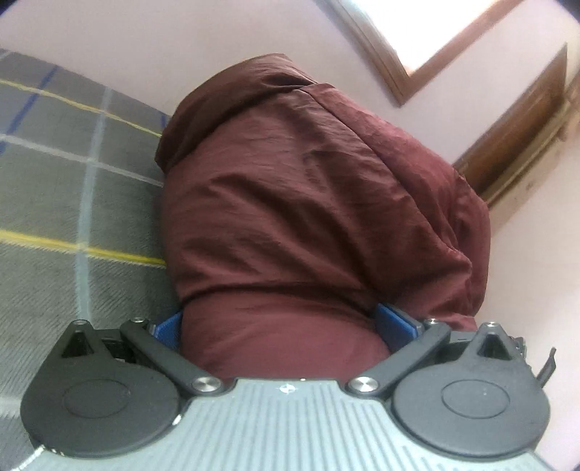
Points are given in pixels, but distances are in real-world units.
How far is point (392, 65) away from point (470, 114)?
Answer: approximately 443 millimeters
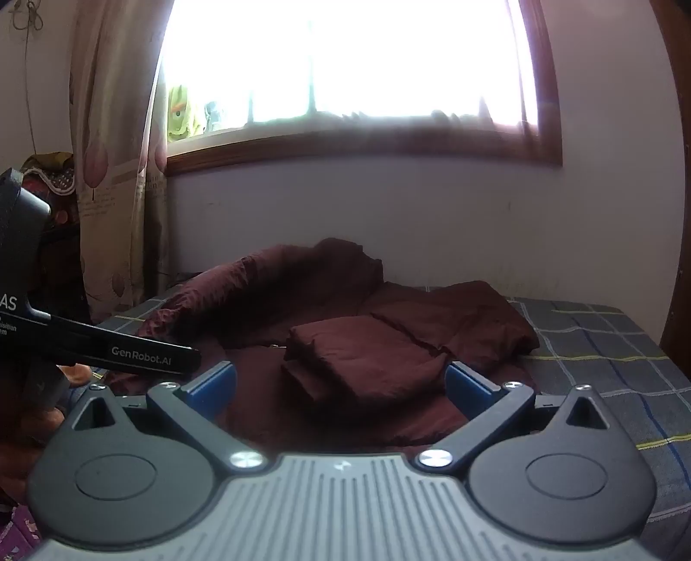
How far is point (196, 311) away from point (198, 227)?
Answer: approximately 684 millimeters
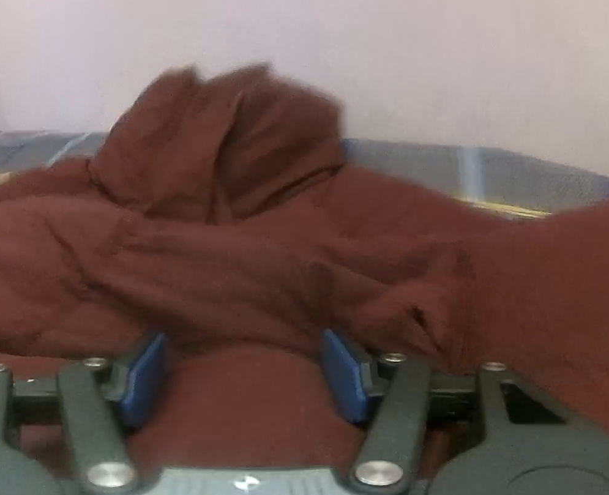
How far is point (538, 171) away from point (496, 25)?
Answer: approximately 122 millimeters
